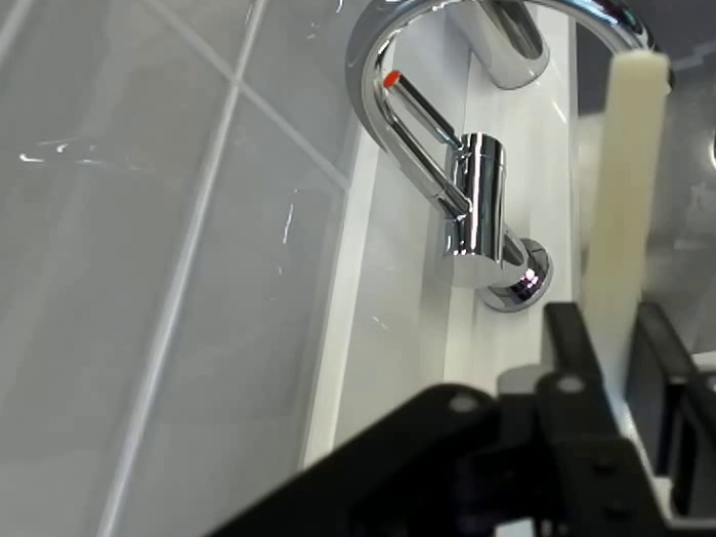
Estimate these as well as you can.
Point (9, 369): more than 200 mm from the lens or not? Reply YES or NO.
YES
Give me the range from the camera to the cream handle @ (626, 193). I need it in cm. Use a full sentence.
The cream handle @ (626, 193) has a depth from the camera of 14.7 cm.
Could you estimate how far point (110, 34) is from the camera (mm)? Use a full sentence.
From the viewpoint of this photo, point (110, 34) is 354 mm away.
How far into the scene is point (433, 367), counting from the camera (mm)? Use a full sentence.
The depth of point (433, 367) is 488 mm.
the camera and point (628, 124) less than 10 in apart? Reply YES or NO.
YES
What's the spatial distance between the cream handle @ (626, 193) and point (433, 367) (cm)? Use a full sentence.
The distance separating the cream handle @ (626, 193) and point (433, 367) is roughly 35.0 cm.
